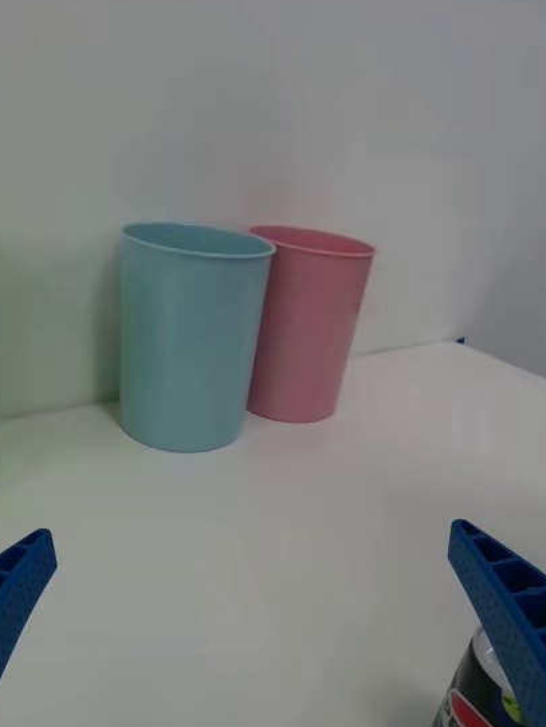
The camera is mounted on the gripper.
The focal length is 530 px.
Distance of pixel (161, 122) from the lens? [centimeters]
Pixel (161, 122) sits about 57.8cm away.
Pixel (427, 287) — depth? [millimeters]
About 1000mm from the camera.
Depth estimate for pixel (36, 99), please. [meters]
0.498m, roughly.
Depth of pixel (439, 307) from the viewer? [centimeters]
Roughly 105.4cm.
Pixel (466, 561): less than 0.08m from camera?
No.
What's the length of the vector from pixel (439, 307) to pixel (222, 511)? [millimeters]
My estimate is 716mm.
